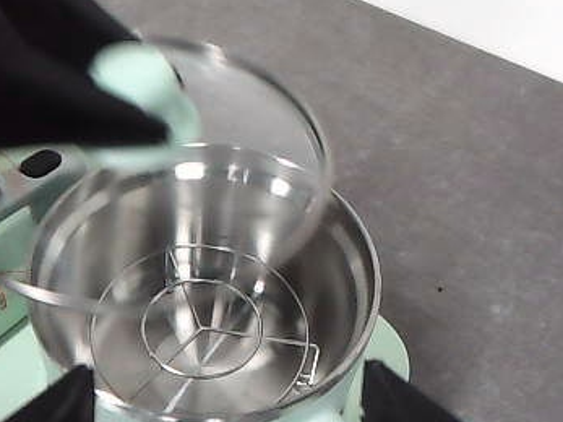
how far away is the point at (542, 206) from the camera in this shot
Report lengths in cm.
Close to 58.3 centimetres.

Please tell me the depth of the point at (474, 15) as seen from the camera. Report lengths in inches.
28.3 inches, roughly.

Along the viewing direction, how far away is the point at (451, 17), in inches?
Roughly 28.8 inches from the viewpoint.

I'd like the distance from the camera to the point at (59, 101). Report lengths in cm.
23.6 centimetres, roughly.

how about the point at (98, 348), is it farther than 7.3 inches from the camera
yes

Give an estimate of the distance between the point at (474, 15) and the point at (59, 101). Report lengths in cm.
The distance is about 56.7 centimetres.

